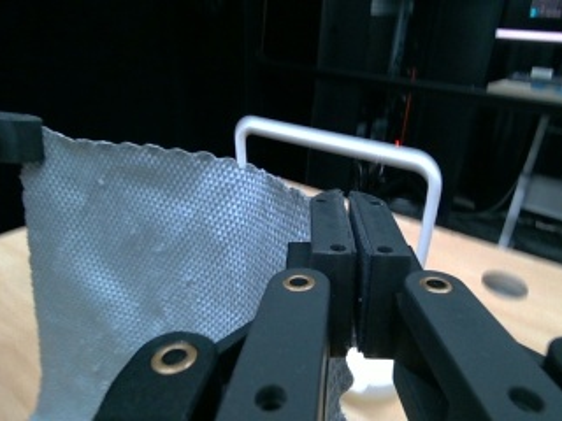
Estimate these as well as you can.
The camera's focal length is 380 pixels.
Please tell me the depth of the surface at x=216, y=107 as seen from the camera. Answer in feet.

4.9 ft.

Say the depth of the surface at x=452, y=179. Answer in feet.

5.0 ft.

Is it the surface at x=157, y=62 or the surface at x=58, y=149 that's farther from the camera?

The surface at x=157, y=62.

How much farther into the scene does the surface at x=548, y=218 lie than the surface at x=79, y=242, in feet?

5.0 ft.

